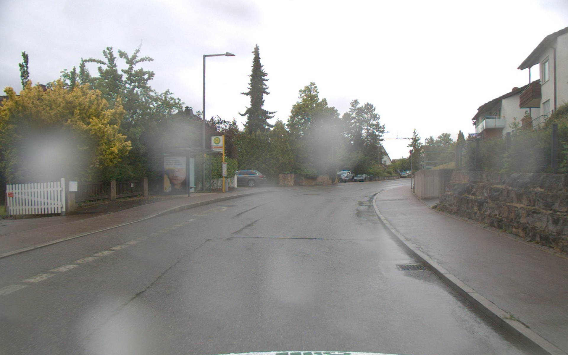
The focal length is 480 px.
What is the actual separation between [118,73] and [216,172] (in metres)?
11.0

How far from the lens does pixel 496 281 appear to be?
6.55 metres

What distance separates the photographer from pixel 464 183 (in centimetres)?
1556

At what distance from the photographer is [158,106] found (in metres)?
22.5

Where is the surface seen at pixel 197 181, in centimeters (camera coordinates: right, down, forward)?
(-562, 40, 2944)

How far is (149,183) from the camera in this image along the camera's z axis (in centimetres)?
2341

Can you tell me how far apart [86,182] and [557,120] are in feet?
50.3

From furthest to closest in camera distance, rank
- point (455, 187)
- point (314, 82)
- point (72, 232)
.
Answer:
point (314, 82)
point (455, 187)
point (72, 232)

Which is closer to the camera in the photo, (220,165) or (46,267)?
(46,267)

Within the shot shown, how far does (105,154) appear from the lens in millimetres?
17267

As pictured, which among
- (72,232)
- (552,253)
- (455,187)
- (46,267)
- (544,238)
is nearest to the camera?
(46,267)

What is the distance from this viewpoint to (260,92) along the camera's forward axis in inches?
2152

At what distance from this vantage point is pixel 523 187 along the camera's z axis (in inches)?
438

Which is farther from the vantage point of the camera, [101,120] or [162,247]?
[101,120]

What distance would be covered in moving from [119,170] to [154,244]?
35.1 feet

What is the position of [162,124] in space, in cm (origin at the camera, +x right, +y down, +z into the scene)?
(-597, -227, 2258)

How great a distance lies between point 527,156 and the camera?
1195 cm

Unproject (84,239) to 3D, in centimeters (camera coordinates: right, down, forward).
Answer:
(-443, 134, 1035)

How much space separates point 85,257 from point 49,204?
8889 millimetres

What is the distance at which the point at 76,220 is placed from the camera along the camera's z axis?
13.9 meters

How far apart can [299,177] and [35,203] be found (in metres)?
36.2

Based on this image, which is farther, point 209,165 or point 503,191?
point 209,165

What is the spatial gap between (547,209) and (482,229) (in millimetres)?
2241
